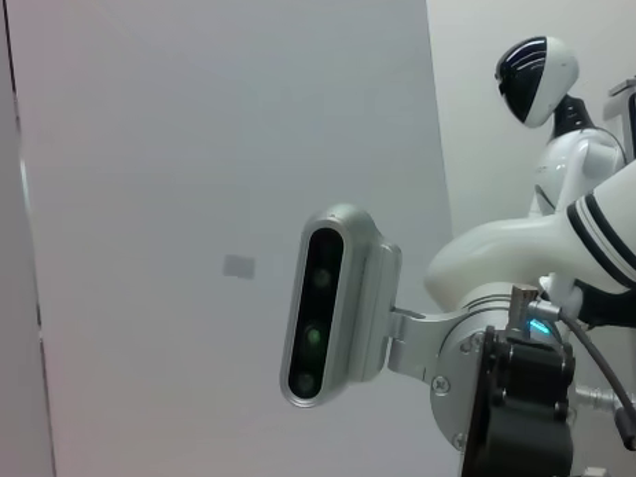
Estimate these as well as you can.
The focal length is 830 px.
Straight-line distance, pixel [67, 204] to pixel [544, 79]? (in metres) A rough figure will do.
1.49 metres

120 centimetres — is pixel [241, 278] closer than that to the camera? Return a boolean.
True

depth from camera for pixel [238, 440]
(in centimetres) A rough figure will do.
80 centimetres from the camera.

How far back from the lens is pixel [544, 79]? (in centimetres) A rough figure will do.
Estimated at 203 centimetres.

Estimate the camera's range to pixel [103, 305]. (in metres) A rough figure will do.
I'd estimate 0.81 metres.

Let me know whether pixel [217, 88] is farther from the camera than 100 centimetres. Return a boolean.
False

